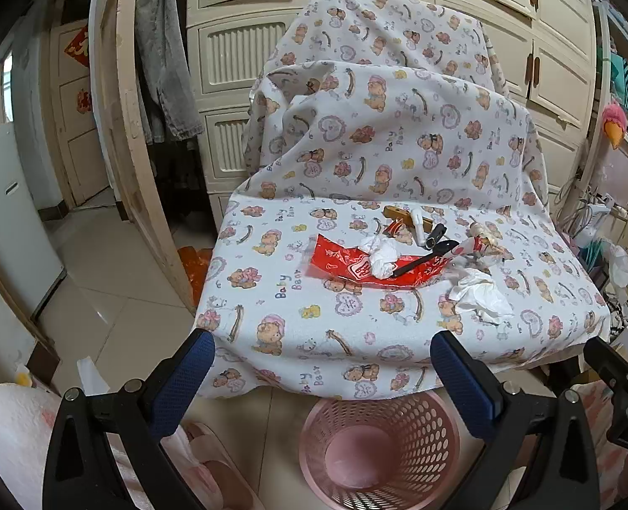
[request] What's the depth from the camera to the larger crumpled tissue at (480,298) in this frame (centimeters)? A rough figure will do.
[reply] Around 21 cm.
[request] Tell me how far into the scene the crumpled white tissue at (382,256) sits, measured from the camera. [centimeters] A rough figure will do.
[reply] Around 24 cm.
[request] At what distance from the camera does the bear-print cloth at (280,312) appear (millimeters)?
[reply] Around 217 mm.
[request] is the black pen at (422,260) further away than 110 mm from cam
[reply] Yep.
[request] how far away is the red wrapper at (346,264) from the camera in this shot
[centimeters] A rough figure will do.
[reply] Around 25 cm.
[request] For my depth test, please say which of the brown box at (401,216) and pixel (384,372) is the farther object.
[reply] The brown box at (401,216).
